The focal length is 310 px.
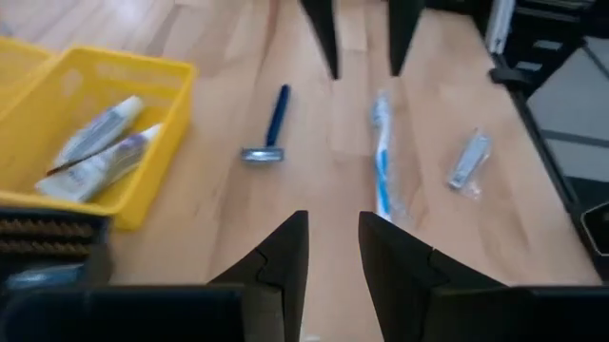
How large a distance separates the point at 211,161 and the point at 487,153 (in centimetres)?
29.4

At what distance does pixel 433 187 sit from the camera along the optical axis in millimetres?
302

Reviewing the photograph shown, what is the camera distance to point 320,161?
302 mm

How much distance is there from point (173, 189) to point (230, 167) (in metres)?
0.05

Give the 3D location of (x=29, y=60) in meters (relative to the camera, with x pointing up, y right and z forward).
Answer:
(0.100, -0.243, 0.267)

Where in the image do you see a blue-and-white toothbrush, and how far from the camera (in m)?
(383, 156), 0.303 m

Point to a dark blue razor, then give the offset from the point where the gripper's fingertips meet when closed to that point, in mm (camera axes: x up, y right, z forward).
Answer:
[274, 124], offset (69, -43, 202)

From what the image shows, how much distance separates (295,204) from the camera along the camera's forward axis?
271 millimetres

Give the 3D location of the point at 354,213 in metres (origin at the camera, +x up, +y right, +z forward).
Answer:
(-0.035, 0.042, 0.274)

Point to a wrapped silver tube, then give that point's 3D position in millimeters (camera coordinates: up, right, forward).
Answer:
[468, 159], at (15, 168, 318)

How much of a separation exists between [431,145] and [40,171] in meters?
0.36

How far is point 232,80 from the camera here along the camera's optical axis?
1.162ft

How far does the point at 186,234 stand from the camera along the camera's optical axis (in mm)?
243

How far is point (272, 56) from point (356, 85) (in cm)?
11.3

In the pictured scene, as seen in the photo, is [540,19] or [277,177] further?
[540,19]

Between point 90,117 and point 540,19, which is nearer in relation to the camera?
point 90,117

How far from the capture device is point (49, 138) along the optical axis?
9.84 inches

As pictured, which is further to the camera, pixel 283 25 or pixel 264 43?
pixel 283 25

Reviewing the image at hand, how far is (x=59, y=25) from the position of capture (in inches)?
14.67

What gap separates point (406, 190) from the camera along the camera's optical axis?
0.969 ft
